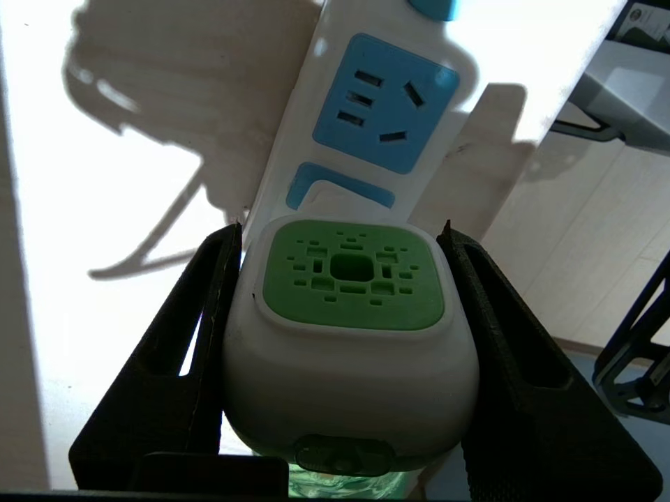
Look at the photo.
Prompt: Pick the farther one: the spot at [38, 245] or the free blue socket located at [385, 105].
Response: spot at [38, 245]

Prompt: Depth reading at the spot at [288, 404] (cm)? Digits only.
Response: 7.6

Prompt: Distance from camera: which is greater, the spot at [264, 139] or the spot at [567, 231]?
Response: spot at [567, 231]

